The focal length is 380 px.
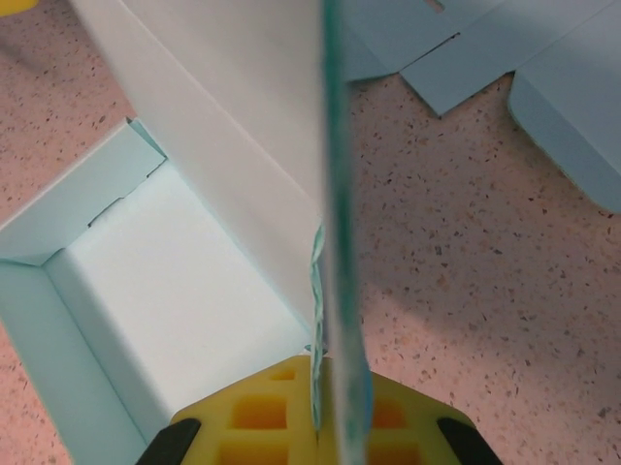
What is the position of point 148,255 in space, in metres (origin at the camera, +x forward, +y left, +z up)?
(0.209, 0.090, -0.010)

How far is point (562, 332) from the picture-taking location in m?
0.17

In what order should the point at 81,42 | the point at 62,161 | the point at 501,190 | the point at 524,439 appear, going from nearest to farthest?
the point at 524,439 → the point at 501,190 → the point at 62,161 → the point at 81,42

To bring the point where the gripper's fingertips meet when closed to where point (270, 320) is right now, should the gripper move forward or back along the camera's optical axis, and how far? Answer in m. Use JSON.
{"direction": "forward", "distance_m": 0.099}

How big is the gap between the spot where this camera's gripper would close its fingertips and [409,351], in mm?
102

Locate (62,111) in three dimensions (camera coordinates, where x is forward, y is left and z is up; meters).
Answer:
(0.251, 0.167, 0.083)

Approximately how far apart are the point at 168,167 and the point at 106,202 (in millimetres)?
40

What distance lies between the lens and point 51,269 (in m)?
0.21

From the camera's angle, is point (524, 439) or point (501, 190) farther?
point (501, 190)

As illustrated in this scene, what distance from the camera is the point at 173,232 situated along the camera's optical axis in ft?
0.69

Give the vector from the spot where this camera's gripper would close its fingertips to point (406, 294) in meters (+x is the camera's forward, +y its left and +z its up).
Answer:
(0.096, -0.045, 0.006)

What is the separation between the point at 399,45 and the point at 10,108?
26.3cm

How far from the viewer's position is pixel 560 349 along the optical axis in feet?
0.56

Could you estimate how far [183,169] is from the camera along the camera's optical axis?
7.95 inches

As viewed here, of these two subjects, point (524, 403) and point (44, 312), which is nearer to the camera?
point (524, 403)

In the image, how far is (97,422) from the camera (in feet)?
0.58

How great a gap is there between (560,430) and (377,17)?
0.774ft

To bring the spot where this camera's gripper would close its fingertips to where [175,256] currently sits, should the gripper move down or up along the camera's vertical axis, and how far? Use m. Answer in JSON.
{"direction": "up", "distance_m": 0.024}

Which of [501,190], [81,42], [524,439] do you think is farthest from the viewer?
[81,42]

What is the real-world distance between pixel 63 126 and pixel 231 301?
0.17 m

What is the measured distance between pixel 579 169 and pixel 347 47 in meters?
0.14

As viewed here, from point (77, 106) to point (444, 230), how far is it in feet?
0.81

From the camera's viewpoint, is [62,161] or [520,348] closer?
[520,348]

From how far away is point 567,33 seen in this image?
0.20 metres

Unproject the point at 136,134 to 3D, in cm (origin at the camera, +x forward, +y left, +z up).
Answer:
(19.4, 9.0, 5.3)

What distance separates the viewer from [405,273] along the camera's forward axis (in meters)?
0.19

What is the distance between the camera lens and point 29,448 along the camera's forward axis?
201 millimetres
